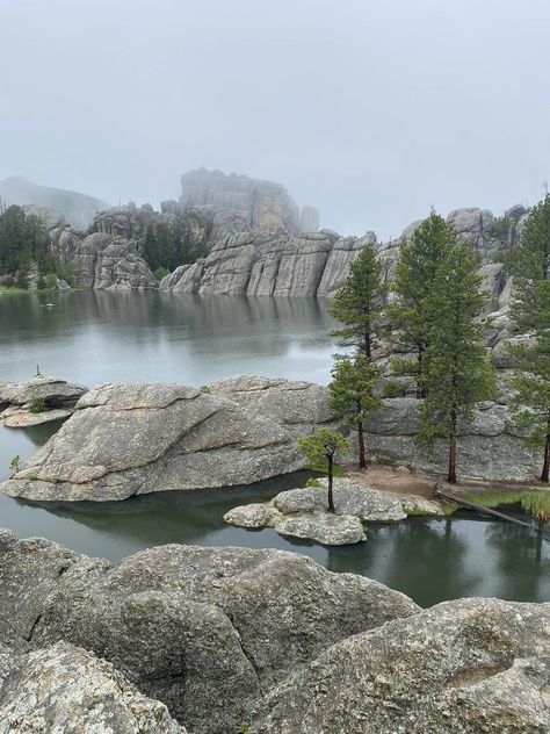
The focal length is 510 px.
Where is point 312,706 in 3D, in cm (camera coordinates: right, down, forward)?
(70, 628, 952)

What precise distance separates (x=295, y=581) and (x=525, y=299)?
181ft

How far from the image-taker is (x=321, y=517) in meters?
32.1

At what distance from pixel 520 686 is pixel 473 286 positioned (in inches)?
1288

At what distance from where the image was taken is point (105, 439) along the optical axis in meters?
38.0

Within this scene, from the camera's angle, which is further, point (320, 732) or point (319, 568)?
point (319, 568)

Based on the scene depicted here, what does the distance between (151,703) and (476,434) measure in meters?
38.8

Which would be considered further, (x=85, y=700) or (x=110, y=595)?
(x=110, y=595)

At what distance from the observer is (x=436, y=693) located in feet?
28.2

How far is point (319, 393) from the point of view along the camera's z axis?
1834 inches

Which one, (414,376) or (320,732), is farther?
(414,376)

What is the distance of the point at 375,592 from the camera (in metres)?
13.8

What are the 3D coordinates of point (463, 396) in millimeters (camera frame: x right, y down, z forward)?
(13701, 2150, 37375)

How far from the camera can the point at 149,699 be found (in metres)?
8.16

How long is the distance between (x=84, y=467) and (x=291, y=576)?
2764 cm

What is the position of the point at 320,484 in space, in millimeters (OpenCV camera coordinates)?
(3247, 8343, 36438)

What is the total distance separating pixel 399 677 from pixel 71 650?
5.70 metres

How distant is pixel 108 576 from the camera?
46.0 feet

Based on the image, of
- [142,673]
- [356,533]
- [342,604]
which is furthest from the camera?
[356,533]

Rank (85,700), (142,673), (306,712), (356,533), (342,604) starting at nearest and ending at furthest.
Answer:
(85,700)
(306,712)
(142,673)
(342,604)
(356,533)

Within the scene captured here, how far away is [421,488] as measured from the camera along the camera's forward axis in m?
37.3

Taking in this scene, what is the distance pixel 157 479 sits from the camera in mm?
38000

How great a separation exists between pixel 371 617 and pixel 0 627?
915cm
